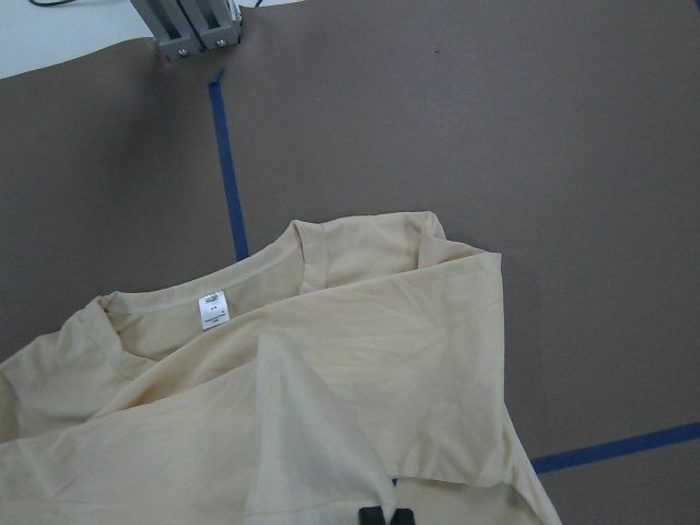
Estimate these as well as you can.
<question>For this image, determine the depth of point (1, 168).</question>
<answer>About 42.5 cm.</answer>
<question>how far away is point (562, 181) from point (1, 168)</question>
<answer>About 45.4 cm.</answer>
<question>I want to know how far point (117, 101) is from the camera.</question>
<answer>About 42.9 cm.</answer>
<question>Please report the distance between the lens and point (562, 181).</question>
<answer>About 38.1 cm.</answer>
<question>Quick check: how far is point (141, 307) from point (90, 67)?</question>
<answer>About 22.0 cm.</answer>
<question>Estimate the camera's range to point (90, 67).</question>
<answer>About 43.8 cm.</answer>
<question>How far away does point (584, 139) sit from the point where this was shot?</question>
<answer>About 38.6 cm.</answer>
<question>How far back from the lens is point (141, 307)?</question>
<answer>About 38.8 cm.</answer>
